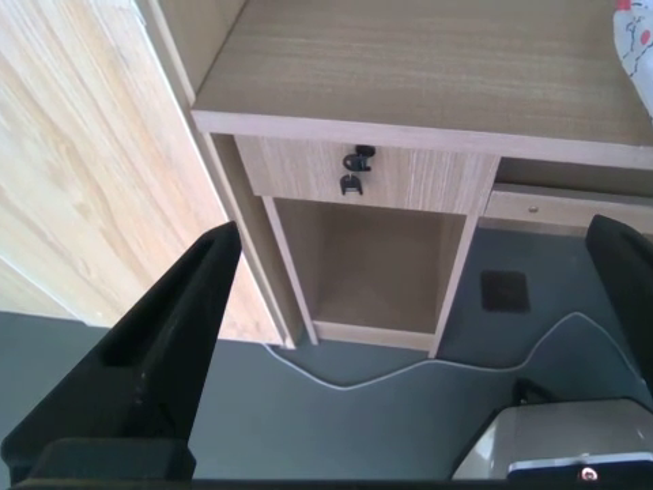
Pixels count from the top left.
> Distance of the spot at <548, 387> from the lens? A rough figure will do. Reply in plain English.
The depth is 949 mm.
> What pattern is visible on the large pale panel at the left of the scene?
The panel displays a streaked wood-grain pattern.
> What's the depth to the drawer located at <359, 172>? A rough figure will do. Reply in plain English.
Its depth is about 517 mm.
> depth from camera for the spot at <520, 335>
A rough figure will do. Reply in plain English.
Its depth is about 1021 mm.
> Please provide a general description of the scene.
The view looks down on a piece of furniture with a flat top, a drawer with dark keys hanging from its front, and an open compartment beneath the drawer. A pale cable runs across the grey floor, and a grey and silver object rests at the lower right. Dark gripper fingers are visible at the left and right sides of the view.
> The spot at <188, 200> and the spot at <480, 417>: which is further from the camera? Reply in plain English.
The spot at <480, 417> is deeper.
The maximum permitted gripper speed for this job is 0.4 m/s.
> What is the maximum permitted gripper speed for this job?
The maximum permitted gripper speed is 0.4 m/s.
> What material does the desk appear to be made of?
Wood or wood-effect board.
